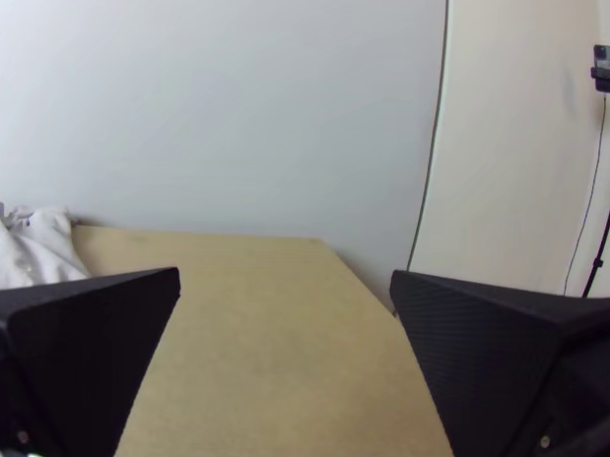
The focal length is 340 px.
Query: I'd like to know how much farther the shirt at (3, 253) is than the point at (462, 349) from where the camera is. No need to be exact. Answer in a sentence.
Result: The range offset of the shirt at (3, 253) beyond the point at (462, 349) is 177 mm.
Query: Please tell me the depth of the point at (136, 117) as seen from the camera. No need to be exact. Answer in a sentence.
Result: The distance between the lens and the point at (136, 117) is 493 mm.
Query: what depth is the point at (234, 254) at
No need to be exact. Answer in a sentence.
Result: Looking through the camera, the point at (234, 254) is about 489 mm away.
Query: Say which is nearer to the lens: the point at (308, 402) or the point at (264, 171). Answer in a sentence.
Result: Weighing the point at (308, 402) against the point at (264, 171) for camera distance, the nearer is the point at (308, 402).
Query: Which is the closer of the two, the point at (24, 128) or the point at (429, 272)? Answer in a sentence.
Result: The point at (24, 128) and the point at (429, 272) differ in depth, and the closer of them is the point at (24, 128).
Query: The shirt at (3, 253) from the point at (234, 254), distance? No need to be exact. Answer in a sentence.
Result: The segment joining the shirt at (3, 253) and the point at (234, 254) has a length of 318 mm.
